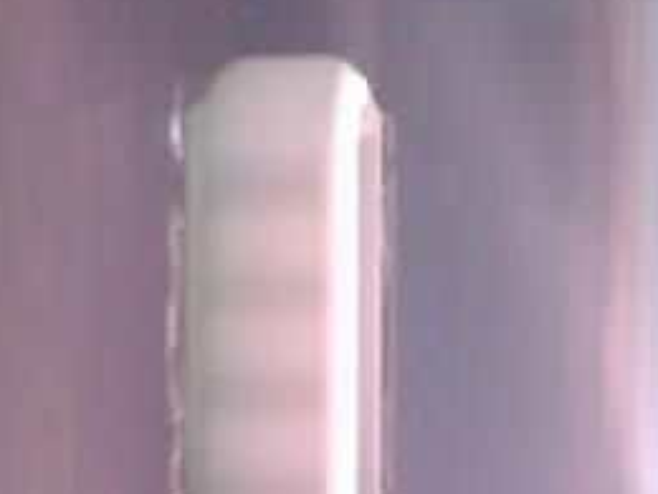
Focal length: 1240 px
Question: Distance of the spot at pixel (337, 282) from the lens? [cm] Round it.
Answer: 9

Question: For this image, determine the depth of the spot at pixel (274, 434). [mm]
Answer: 93

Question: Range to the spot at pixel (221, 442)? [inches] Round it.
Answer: 4

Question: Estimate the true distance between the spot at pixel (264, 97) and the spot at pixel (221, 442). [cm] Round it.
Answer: 3

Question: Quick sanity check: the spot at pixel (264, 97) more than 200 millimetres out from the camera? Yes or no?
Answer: no

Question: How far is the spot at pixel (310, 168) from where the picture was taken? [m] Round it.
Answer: 0.09

